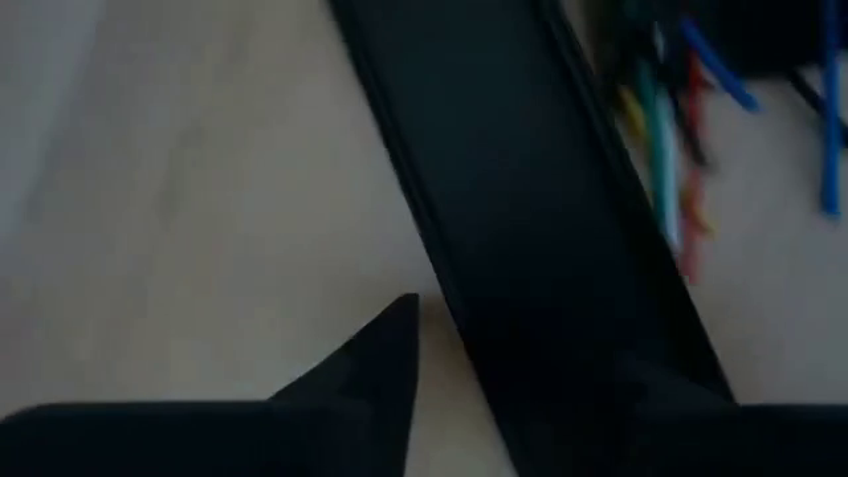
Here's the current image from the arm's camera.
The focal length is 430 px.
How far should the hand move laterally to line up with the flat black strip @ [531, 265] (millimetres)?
From here, 12 millimetres to the right.
